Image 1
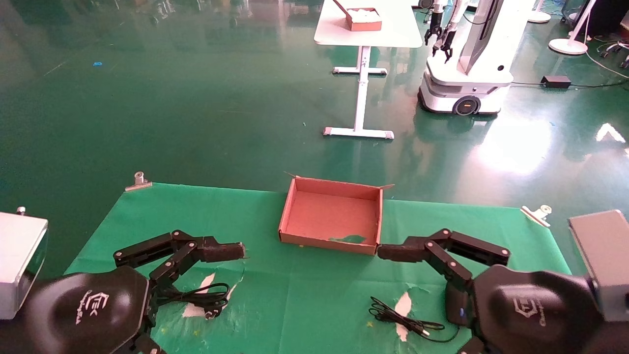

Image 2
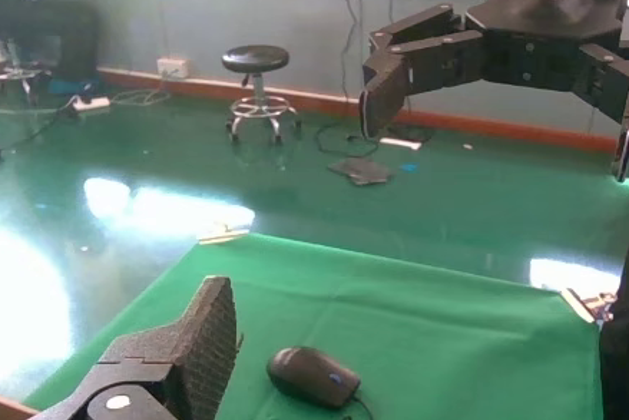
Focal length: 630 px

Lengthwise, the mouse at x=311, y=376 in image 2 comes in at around 107 mm.
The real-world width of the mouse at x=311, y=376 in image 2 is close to 56 mm.
